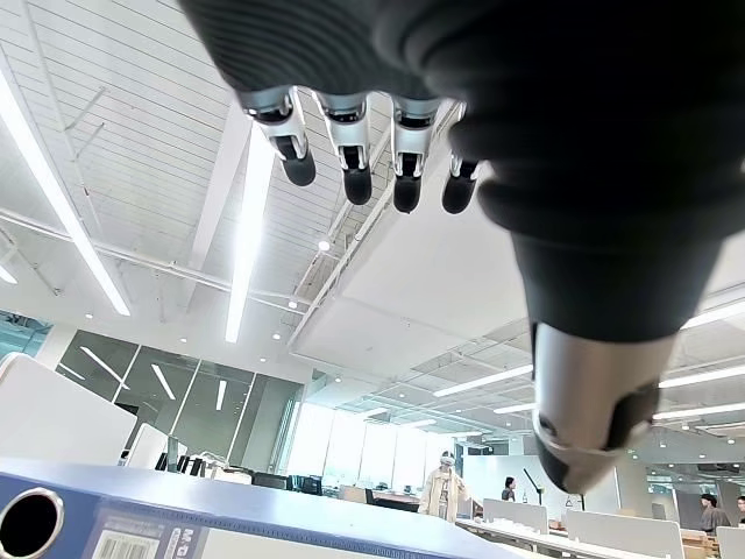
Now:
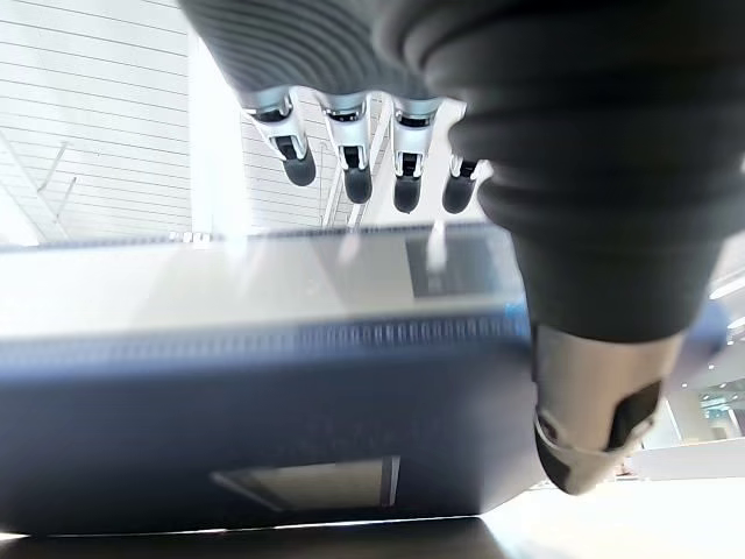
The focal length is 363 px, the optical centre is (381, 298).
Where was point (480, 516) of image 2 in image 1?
out of view
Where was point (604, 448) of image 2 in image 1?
on the gripper
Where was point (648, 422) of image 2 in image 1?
on the gripper
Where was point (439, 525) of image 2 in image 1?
out of view
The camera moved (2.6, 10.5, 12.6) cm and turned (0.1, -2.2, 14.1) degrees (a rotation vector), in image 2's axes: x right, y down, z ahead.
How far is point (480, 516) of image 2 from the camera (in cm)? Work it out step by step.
Same point in image 1: out of view, so can't triangulate
Depth ≈ 20.1 cm
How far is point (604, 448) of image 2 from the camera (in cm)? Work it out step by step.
Same point in image 1: it moves with the camera, so can't triangulate
Depth ≈ 7.8 cm
